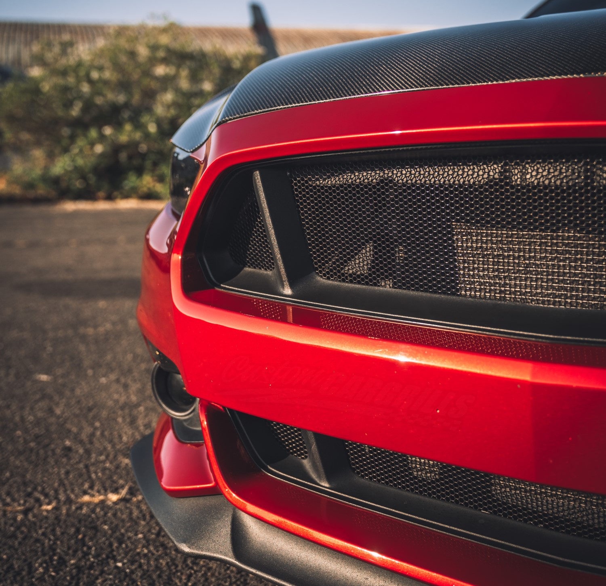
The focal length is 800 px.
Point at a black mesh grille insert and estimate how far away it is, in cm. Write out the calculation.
Position in the image: (250, 237)
Opposite edges: (251, 189), (254, 267)
Span in the image = √((254 − 251)² + (267 − 189)²) = 78 px
Actual span ≈ 12.4 cm
Depth = focal length × actual span / span in the image = 800 × 12.4 / 78 = 127.2 cm
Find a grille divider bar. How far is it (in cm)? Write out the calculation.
Position in the image: (283, 226)
Opposite edges: (267, 168), (296, 287)
Span in the image = √((296 − 267)² + (287 − 168)²) = 122 px
Actual span ≈ 18.2 cm
Depth = focal length × actual span / span in the image = 800 × 18.2 / 122 = 119.3 cm
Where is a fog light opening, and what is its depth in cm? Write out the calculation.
Position in the image: (172, 393)
Opposite edges: (153, 365), (188, 417)
Span in the image = √((188 − 153)² + (417 − 365)²) = 63 px
Actual span ≈ 10.8 cm
Depth = focal length × actual span / span in the image = 800 × 10.8 / 63 = 137.1 cm
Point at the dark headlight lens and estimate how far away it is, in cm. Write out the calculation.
Position in the image: (182, 178)
Opposite edges: (178, 213), (185, 151)
Span in the image = √((185 − 178)² + (213 − 151)²) = 62 px
Actual span ≈ 10.8 cm
Depth = focal length × actual span / span in the image = 800 × 10.8 / 62 = 139.4 cm
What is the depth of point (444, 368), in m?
1.01
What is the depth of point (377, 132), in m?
1.06
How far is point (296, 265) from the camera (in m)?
1.19
